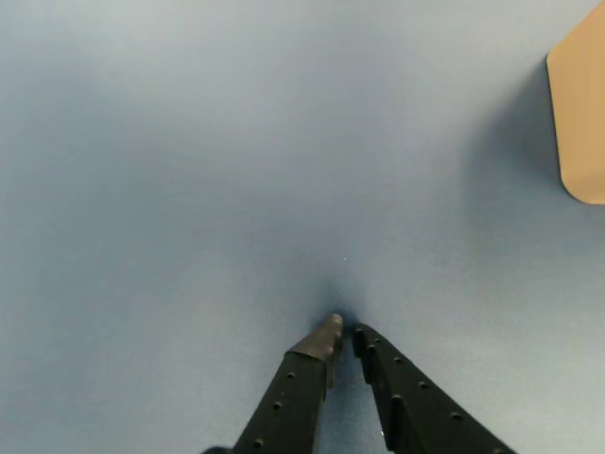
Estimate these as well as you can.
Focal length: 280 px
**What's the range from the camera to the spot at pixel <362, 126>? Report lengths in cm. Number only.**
14.5

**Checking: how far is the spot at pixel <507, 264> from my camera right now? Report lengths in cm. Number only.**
13.1

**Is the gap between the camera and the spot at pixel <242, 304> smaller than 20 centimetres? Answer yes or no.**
yes

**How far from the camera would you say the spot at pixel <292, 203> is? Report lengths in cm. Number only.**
14.1

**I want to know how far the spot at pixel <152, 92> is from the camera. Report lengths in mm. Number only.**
155

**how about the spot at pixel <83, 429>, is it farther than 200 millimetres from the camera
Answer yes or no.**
no

